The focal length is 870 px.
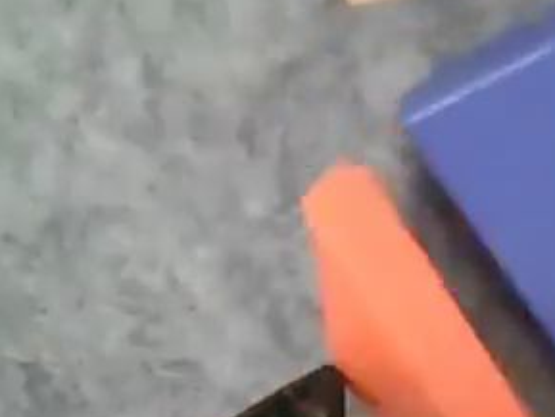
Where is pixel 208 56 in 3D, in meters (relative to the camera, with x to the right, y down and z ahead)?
(-0.008, -0.017, 0.103)

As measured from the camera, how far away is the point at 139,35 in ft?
0.34

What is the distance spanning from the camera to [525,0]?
9.0 cm

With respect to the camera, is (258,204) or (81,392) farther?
(81,392)

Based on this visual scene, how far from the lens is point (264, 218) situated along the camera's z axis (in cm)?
11.1

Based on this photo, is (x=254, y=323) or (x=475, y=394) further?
(x=254, y=323)

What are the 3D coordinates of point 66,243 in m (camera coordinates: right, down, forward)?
(-0.028, 0.005, 0.121)

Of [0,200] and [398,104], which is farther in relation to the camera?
[0,200]

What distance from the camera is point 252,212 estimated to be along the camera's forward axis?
112 mm

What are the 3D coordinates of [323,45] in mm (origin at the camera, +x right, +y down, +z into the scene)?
(5, -18, 98)

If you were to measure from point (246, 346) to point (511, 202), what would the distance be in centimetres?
4.7

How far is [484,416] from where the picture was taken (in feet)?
0.30

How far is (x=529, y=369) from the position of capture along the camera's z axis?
0.370 ft

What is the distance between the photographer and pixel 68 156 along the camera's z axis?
114 millimetres

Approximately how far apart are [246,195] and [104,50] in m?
0.02

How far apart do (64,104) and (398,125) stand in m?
0.04

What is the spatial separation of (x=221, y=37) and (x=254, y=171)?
0.02m

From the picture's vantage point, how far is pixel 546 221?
0.304ft

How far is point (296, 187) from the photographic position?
10.8 centimetres
